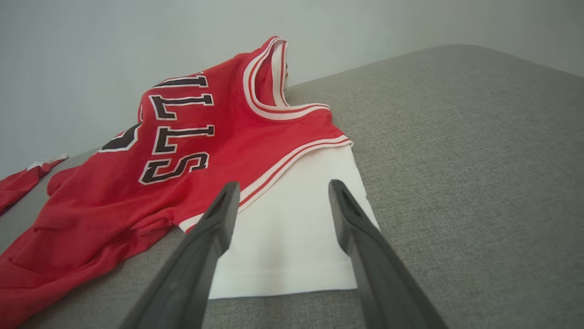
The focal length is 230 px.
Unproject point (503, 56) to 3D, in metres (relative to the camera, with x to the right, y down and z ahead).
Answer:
(0.297, -0.148, 0.298)

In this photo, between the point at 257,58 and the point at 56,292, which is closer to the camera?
the point at 56,292

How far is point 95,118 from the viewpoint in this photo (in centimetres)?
56.9

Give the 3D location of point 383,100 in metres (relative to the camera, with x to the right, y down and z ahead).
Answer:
(0.107, -0.072, 0.259)

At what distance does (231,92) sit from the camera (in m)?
0.26

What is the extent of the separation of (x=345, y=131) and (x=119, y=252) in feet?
0.74

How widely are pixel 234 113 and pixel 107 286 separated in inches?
7.66

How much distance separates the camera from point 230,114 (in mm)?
254

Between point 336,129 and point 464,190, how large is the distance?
0.11 m

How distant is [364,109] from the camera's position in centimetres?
25.3

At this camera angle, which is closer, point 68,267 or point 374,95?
point 68,267

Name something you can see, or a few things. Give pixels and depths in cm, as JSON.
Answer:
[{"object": "white sleeve", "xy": [292, 228], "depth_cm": 16.1}]

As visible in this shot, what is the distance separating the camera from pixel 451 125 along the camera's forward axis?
0.656 feet

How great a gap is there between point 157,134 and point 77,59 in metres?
0.51

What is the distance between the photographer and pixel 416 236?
5.51 inches

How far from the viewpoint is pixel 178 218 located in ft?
0.58

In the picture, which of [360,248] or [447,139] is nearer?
[360,248]

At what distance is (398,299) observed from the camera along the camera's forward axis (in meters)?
0.06
